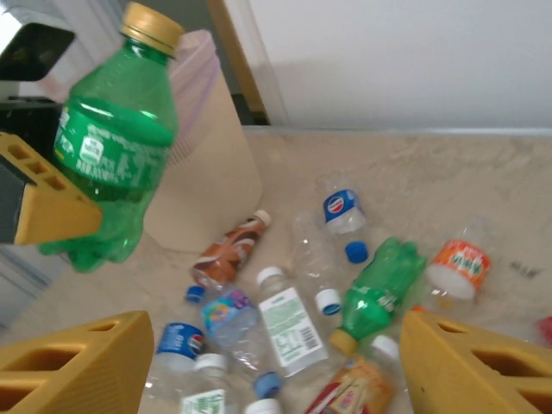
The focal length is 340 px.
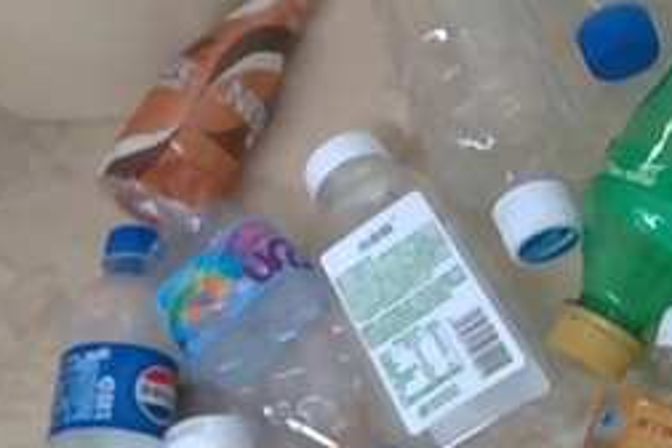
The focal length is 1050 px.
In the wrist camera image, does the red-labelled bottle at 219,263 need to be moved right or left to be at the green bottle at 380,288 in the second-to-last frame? Right
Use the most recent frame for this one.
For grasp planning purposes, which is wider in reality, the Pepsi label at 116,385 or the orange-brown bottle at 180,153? The orange-brown bottle
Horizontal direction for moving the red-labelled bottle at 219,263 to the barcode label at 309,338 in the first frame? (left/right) Right
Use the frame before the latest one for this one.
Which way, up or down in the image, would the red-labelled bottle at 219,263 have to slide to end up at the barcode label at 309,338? Down
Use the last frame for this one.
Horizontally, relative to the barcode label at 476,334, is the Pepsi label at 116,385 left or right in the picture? Left
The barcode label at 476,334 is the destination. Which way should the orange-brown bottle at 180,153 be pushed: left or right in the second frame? Right
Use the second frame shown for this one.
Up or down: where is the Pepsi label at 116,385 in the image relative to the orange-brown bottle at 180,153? Down
